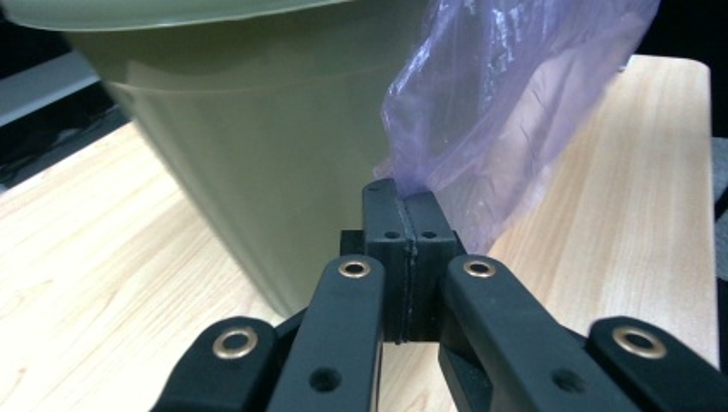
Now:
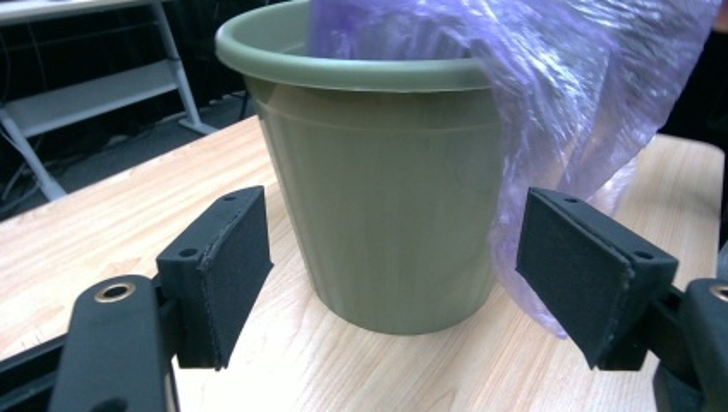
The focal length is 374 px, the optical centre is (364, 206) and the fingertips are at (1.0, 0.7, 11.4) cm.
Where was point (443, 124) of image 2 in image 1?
[338, 67]
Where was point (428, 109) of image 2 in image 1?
[311, 45]
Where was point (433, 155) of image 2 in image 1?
[335, 116]
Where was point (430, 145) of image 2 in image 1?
[324, 101]
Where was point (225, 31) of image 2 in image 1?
out of view
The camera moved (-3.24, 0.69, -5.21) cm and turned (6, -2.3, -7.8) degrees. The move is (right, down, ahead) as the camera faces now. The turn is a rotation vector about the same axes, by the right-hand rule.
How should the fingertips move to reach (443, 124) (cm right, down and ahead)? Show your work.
In image 1: (338, 67)
Lens distortion: small
With the camera's turn undone = (338, 67) rotated by (-6, 2.3, 7.8) degrees = (369, 109)
Disparity in x = 369 - 443 = -74 px
Pixels from centre = 369 - 364 = 5 px
Depth = (focal length * move right - pixels from centre * move ahead) / disparity = (374 * (-3.24) - 5 * (-5.21)) / (-74) = (-1211.76 - (-26.05)) / (-74) = -1185.71 / (-74) = 16.0 cm
Right of the camera = (x - centre x) * depth / focal length = (443 - 364) * 16.0 / 374 = 3.4 cm
Down from the camera = (y - centre y) * depth / focal length = (124 - 206) * 16.0 / 374 = -3.5 cm
Offset = (right, down, depth) - fingertips = (3.4, -3.5, 16.0) - (1.0, 0.7, 11.4) = (2.4, -4.2, 4.6) cm
Between the fingers? no
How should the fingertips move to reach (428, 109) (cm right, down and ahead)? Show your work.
In image 1: (311, 45)
Lens distortion: small
With the camera's turn undone = (311, 45) rotated by (-6, 2.3, 7.8) degrees = (347, 86)
Disparity in x = 347 - 428 = -81 px
Pixels from centre = 347 - 364 = -17 px
Depth = (focal length * move right - pixels from centre * move ahead) / disparity = (374 * (-3.24) - (-17) * (-5.21)) / (-81) = (-1211.76 - 88.57) / (-81) = -1300.33 / (-81) = 16.1 cm
Right of the camera = (x - centre x) * depth / focal length = (428 - 364) * 16.1 / 374 = 2.8 cm
Down from the camera = (y - centre y) * depth / focal length = (109 - 206) * 16.1 / 374 = -4.2 cm
Offset = (right, down, depth) - fingertips = (2.8, -4.2, 16.1) - (1.0, 0.7, 11.4) = (1.8, -4.9, 4.7) cm
Between the fingers? no
